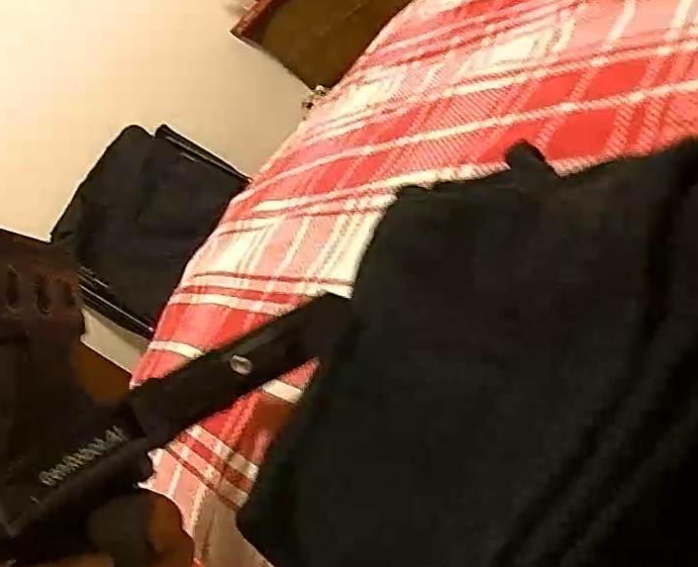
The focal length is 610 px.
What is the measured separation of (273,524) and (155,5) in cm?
226.4

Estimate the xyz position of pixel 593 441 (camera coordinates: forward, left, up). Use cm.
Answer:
(10.3, -4.5, -2.9)

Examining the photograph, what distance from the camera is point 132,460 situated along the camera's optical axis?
163mm

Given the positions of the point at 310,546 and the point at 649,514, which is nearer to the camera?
the point at 649,514

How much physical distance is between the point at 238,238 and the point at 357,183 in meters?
0.133

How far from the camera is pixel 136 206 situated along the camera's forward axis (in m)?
1.888

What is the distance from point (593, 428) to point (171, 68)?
223.5 centimetres

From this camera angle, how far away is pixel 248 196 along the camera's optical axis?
22.25 inches

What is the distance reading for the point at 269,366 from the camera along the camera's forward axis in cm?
18.5

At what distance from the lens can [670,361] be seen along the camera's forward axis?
100 mm

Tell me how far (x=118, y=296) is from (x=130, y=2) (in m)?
1.088

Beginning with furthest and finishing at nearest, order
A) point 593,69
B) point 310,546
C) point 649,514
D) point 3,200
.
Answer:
point 3,200
point 593,69
point 310,546
point 649,514

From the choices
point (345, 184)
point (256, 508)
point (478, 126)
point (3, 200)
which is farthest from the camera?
point (3, 200)

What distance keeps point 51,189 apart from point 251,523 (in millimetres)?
2020

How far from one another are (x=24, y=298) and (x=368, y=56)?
448 millimetres

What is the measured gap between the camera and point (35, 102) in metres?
1.873

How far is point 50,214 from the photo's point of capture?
6.263 ft

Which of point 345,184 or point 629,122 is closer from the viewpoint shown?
point 629,122

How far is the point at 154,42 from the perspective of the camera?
2027 mm

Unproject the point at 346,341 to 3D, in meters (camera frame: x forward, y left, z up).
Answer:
(0.199, 0.001, -0.019)

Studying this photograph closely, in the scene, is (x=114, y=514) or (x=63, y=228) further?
(x=63, y=228)

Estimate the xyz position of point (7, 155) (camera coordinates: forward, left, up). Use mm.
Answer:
(1840, 1188, 498)

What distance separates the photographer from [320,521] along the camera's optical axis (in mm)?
179
